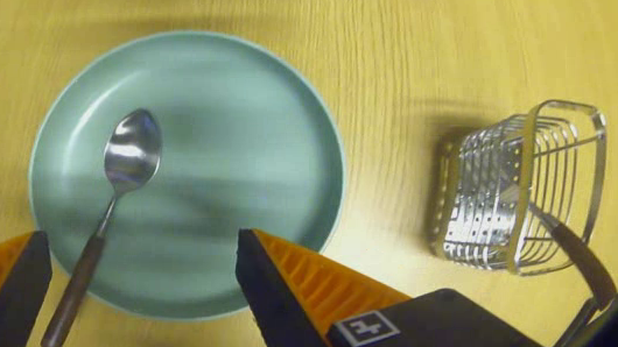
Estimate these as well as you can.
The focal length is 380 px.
Q: distance between the spoon @ (111, 205) and pixel (360, 264)? Measure in cm. No need to be exact. 17 centimeters.
please estimate depth for the plate @ (253, 125)
Measure in cm. No need to be exact. 25 centimeters.
how far away is pixel (151, 77) from the plate @ (253, 125)
Measure in cm. No need to be exact. 8 centimeters.
If I drew a straight line from pixel (275, 314) to pixel (176, 50), how long would it be? Measure in cm. No need to be exact. 20 centimeters.
What's the range from the camera to the spoon @ (111, 205)? Measure in cm. No need to be exact. 22 centimeters.
Work out how far pixel (184, 72) is from the camera's viewpoint. Measure in cm. No need to be exact. 24 centimeters.
